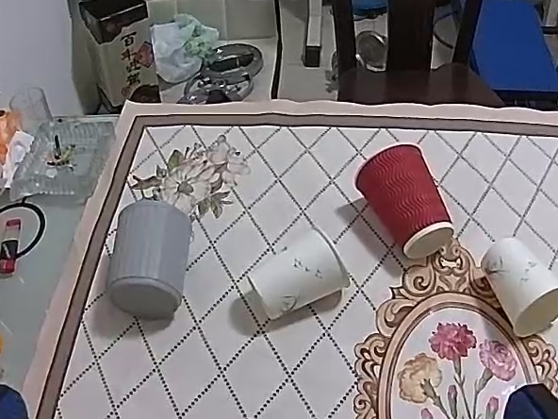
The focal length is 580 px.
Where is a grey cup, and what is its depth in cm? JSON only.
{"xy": [150, 253], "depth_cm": 57.6}
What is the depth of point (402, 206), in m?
0.607
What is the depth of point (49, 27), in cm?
108.1
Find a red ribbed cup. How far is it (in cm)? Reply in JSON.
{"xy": [396, 180], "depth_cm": 61.6}
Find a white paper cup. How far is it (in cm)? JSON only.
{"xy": [306, 270], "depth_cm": 56.8}
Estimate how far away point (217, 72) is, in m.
1.382
